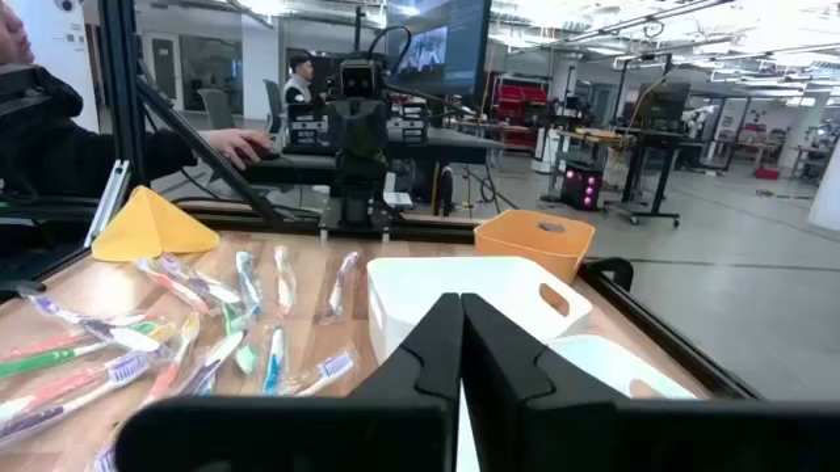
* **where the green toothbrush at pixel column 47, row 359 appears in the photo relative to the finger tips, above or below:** Below.
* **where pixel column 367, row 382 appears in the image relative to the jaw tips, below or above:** Below.
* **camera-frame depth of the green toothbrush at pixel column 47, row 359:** 360 millimeters.
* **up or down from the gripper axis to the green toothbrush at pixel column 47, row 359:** Down.
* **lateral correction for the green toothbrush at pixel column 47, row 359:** Left.
